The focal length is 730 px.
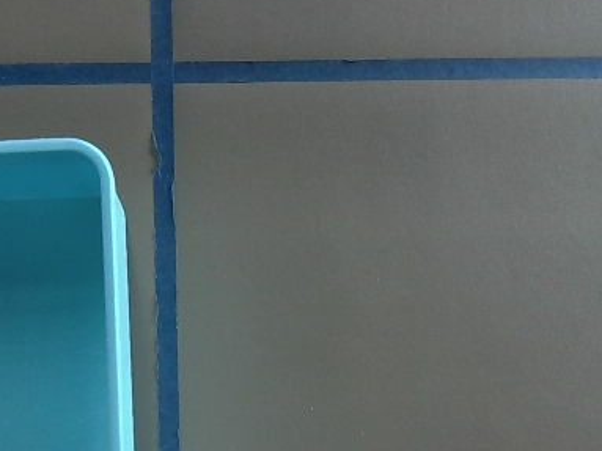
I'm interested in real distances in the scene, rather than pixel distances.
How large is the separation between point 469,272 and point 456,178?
4.6cm

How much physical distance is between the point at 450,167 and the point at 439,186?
0.035 ft

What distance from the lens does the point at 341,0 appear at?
354mm

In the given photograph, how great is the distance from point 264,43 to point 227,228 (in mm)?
90

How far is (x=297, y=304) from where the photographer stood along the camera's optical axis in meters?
0.346

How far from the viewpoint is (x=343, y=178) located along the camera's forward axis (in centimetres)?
35.1

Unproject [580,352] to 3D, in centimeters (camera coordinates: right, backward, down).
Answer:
(13.5, -36.1, 6.2)

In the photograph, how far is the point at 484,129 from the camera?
0.359m

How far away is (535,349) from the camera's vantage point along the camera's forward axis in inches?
14.10

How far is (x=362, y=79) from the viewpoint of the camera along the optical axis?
35.3 centimetres

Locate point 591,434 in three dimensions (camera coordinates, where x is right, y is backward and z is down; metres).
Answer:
(0.141, -0.360, 0.102)

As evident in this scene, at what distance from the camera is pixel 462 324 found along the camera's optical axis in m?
0.354

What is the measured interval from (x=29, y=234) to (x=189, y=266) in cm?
7.6

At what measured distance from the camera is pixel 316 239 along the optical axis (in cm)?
34.8

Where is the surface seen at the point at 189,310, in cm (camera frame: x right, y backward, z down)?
(-5.3, -34.0, 4.0)

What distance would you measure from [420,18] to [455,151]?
66 mm

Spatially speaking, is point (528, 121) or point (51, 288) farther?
point (528, 121)

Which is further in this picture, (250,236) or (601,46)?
(601,46)

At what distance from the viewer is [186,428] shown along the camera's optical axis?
1.108 ft

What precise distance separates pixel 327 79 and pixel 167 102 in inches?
3.04
